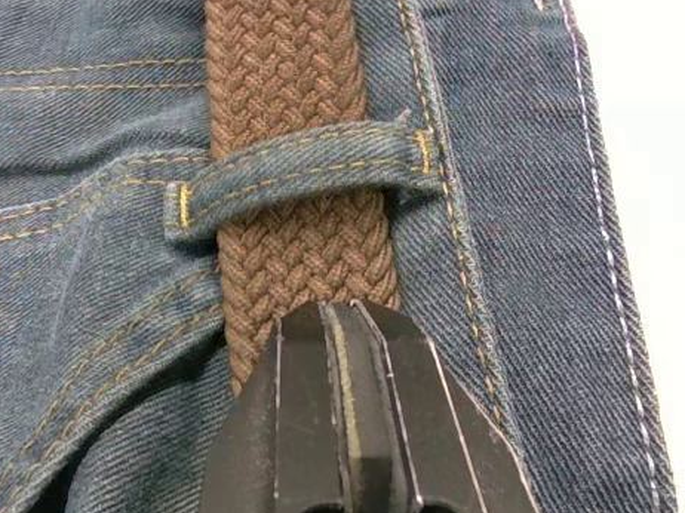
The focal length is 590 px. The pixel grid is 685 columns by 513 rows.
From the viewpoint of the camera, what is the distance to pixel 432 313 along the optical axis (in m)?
0.096

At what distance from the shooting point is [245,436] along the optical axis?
0.201ft

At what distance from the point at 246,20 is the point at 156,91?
27 millimetres

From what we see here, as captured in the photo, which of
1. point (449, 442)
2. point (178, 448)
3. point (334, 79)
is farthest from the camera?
point (334, 79)

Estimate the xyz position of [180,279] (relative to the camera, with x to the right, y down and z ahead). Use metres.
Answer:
(-0.028, 0.004, 0.100)

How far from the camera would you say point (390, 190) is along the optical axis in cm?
10.5

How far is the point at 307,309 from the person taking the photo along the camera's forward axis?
0.080 m

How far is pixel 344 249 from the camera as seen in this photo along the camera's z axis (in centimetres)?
9.7

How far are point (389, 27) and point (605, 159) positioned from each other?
1.94 inches

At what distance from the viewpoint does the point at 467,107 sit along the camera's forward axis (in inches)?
4.75

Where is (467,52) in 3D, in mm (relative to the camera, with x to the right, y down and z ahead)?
(26, -42, 125)

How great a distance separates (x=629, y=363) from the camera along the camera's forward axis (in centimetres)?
9.3

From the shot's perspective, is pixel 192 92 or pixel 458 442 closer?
pixel 458 442

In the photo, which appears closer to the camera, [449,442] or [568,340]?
[449,442]

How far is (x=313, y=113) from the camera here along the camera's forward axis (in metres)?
0.108

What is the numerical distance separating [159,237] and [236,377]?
3.2 cm

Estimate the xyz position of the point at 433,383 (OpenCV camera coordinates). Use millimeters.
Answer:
(10, 14, 66)

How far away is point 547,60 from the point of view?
121mm

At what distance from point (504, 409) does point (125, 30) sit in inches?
4.53

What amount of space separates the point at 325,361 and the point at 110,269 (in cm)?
5.4

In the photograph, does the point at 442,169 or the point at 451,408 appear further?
the point at 442,169

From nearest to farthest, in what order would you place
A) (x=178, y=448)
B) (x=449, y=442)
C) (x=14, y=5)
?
1. (x=449, y=442)
2. (x=178, y=448)
3. (x=14, y=5)

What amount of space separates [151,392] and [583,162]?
87 mm
